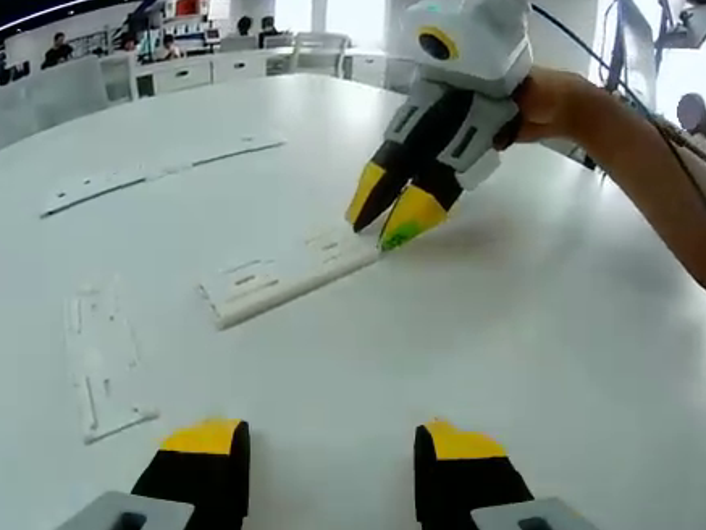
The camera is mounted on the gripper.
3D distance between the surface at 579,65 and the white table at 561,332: 176.4 in
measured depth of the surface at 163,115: 19.8 in
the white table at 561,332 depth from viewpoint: 7.0 in
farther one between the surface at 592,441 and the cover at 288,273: the cover at 288,273
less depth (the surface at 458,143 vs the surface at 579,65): the surface at 458,143
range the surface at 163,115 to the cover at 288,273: 20.0 in
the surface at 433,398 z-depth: 5.5 in
